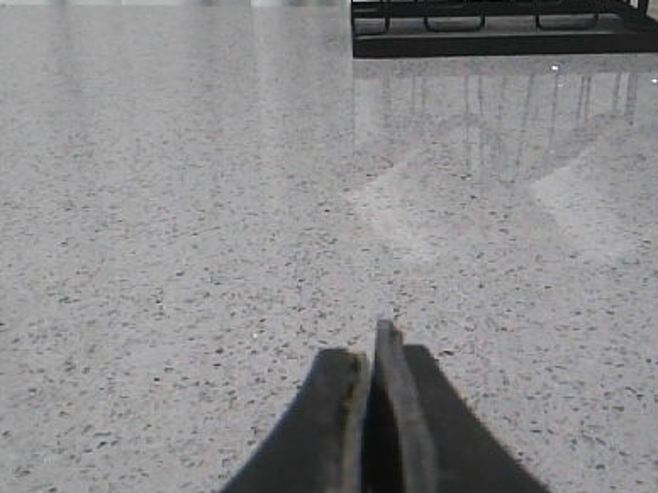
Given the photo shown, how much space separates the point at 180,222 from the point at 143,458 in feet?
0.47

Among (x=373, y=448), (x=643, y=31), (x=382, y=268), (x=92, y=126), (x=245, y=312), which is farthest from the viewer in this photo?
(x=643, y=31)

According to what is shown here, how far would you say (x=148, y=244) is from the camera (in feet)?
1.11

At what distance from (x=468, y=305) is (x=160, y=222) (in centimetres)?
14.1

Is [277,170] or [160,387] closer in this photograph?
[160,387]

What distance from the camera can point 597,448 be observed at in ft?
0.73

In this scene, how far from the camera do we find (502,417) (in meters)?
0.24

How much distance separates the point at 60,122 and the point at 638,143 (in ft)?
1.04

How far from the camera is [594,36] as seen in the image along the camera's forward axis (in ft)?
1.88

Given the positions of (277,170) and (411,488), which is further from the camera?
(277,170)

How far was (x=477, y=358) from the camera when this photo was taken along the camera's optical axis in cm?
26.1

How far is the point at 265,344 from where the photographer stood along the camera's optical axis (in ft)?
0.90

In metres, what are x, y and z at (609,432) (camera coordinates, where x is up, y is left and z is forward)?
(-0.051, -0.077, 0.228)

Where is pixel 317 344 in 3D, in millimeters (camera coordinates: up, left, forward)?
(-32, 3, 272)

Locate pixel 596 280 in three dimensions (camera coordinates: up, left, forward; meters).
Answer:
(-0.012, -0.098, 0.302)

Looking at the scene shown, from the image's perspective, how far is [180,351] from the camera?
27.2 cm

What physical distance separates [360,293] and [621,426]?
10.3 centimetres

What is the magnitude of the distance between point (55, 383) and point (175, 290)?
5.9cm

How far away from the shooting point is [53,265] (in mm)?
327

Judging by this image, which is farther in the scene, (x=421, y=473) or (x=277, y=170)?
(x=277, y=170)

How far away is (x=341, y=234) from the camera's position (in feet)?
1.12

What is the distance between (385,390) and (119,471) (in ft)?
0.45

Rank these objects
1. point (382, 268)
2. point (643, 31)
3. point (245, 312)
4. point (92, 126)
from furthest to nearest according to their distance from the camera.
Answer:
point (643, 31), point (92, 126), point (382, 268), point (245, 312)
